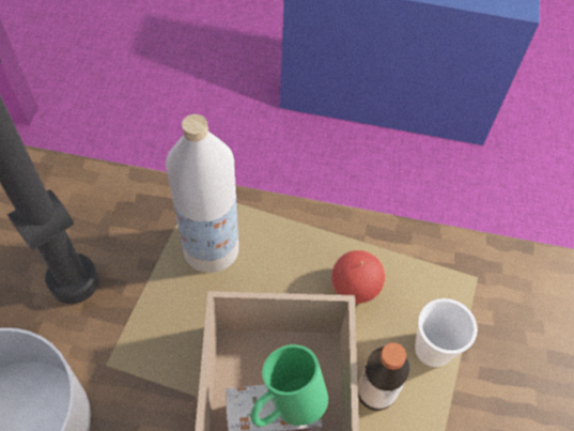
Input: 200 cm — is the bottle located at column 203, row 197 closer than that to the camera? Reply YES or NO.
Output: YES
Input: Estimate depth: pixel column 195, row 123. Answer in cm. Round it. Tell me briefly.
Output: 83 cm from the camera.
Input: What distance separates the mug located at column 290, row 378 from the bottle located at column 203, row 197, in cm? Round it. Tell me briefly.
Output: Best guess: 26 cm.
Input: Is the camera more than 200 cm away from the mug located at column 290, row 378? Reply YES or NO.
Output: NO
